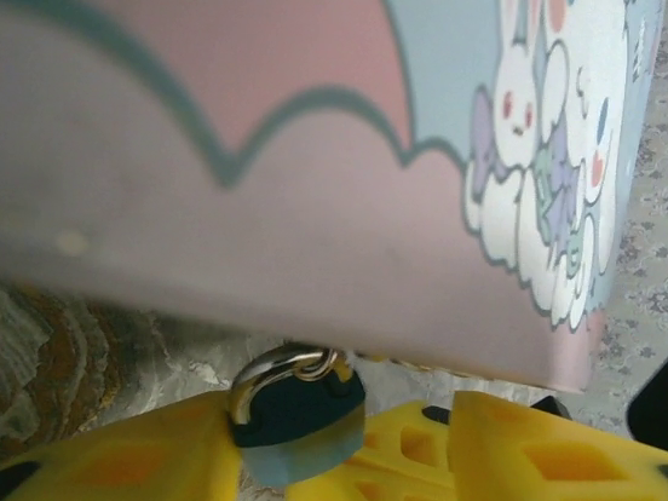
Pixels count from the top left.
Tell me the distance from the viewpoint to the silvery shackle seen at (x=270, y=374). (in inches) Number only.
3.4
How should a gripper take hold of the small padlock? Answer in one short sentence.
Grip it by the sides of its solid body and lift gently, in case it is attached to something.
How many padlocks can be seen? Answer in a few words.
Just one padlock
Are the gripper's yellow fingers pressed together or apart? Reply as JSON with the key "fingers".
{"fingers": "apart"}
